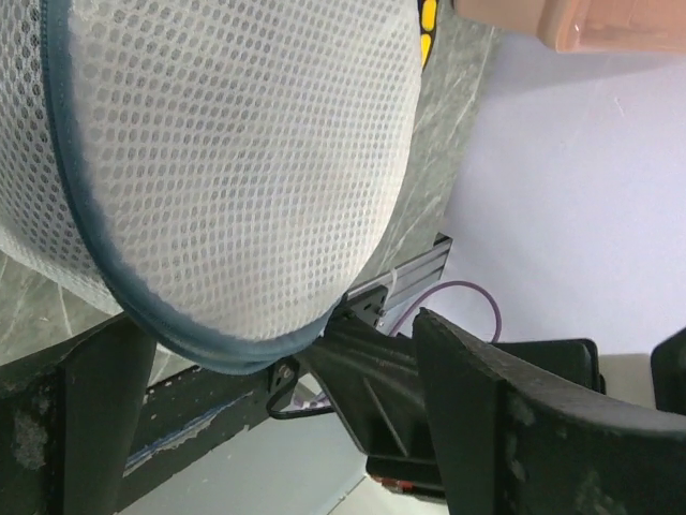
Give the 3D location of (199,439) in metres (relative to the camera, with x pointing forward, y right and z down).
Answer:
(0.409, -0.131, 0.165)

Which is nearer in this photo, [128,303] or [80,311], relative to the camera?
[128,303]

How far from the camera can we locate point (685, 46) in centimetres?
34.5

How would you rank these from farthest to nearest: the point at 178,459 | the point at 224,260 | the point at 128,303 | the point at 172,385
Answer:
1. the point at 178,459
2. the point at 172,385
3. the point at 224,260
4. the point at 128,303

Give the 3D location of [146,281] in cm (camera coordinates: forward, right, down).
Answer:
(10.8, -4.8, 0.6)

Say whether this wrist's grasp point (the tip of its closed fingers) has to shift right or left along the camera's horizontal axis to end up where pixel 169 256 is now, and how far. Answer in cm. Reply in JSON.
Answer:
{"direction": "left", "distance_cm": 2.5}

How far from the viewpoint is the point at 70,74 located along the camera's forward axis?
0.275 feet

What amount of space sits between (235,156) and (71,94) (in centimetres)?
4.8

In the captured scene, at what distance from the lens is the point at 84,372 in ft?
0.31

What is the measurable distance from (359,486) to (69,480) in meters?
0.94

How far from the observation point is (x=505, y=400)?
84 mm

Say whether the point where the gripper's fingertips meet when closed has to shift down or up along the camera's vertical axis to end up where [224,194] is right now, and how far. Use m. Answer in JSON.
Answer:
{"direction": "up", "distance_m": 0.036}

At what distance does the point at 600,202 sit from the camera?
23.44 inches

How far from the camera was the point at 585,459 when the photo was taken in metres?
0.06

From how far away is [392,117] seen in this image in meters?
0.19

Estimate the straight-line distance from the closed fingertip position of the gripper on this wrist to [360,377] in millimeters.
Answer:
63

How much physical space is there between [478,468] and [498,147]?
24.28 inches

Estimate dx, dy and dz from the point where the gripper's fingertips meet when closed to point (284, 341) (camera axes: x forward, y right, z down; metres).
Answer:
(0.017, -0.002, 0.012)

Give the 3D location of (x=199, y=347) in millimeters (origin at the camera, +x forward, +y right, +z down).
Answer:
(129, -41, 26)

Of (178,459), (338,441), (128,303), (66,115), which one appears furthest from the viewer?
(338,441)

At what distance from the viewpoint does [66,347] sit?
0.325 feet

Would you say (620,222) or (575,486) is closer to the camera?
(575,486)

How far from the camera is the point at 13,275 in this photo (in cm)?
21.8

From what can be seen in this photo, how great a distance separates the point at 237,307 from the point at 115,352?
0.04 metres

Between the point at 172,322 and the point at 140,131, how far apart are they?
0.05 meters

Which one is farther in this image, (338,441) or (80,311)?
(338,441)

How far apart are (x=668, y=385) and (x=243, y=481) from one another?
18.11 inches
